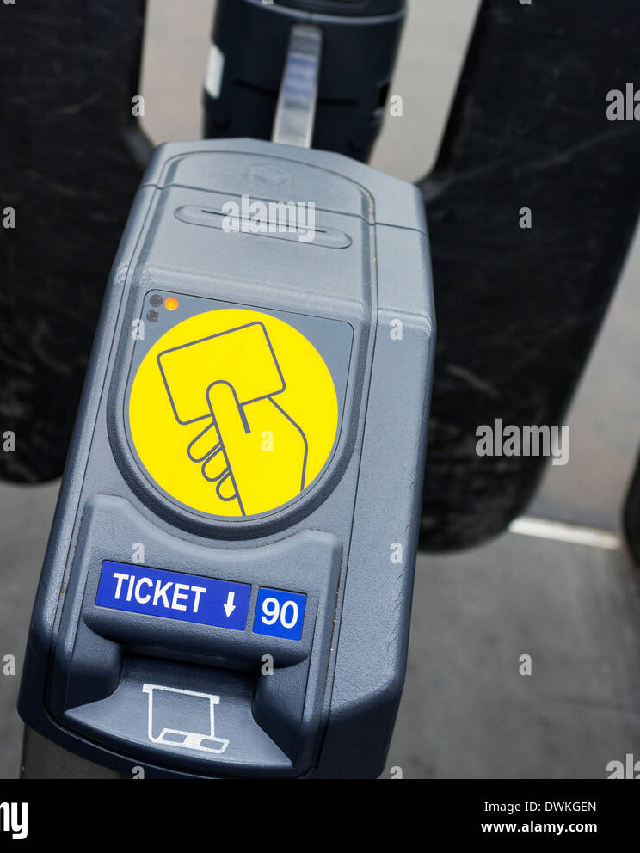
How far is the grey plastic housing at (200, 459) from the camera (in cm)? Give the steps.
Endpoints: (260, 142), (204, 776)
Actual size ≈ 34.5 cm
Apparent size = sqrt((260 - 204)^2 + (776 - 142)^2) = 636 px
Focal length ≈ 1140 px
Depth = focal length * actual size / apparent size = 1140 * 34.5 / 636 = 61.8 cm
